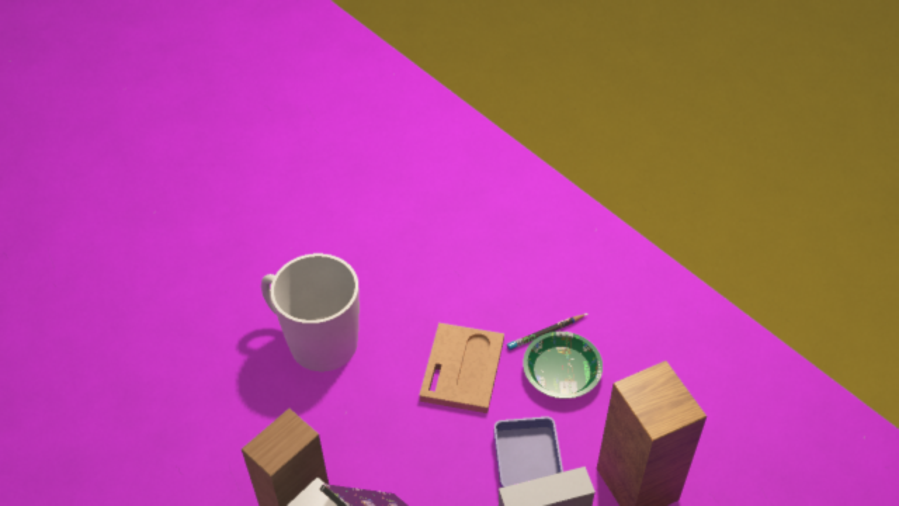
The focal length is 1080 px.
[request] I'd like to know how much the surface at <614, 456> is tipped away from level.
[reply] 90°
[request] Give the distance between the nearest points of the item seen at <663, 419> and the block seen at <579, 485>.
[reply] 3.1 cm
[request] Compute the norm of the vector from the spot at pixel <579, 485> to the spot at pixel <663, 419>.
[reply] 12.0 cm
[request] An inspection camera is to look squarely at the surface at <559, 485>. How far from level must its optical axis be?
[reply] 90°
